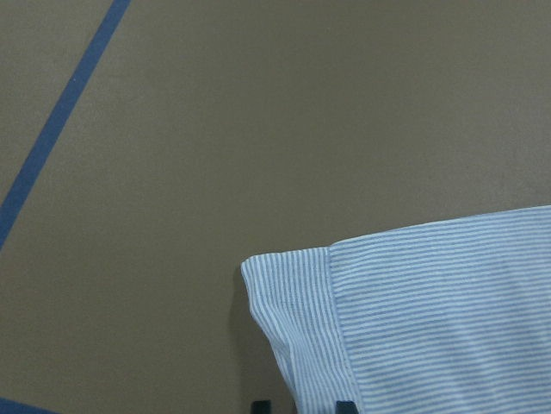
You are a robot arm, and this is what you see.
In terms of distance from the camera, does the spot at <133, 134> exceed the spot at <423, 379>?
yes
Is the camera closer to the spot at <359, 116> than to the spot at <221, 253>?
no
Of the two, the spot at <431, 380> and the spot at <280, 153>, which one is farther back? Use a full sentence.
In terms of distance to the camera, between the spot at <431, 380> and the spot at <280, 153> the larger belongs to the spot at <280, 153>.
Is distance camera to the spot at <320, 43> smaller than 200 millimeters?
no
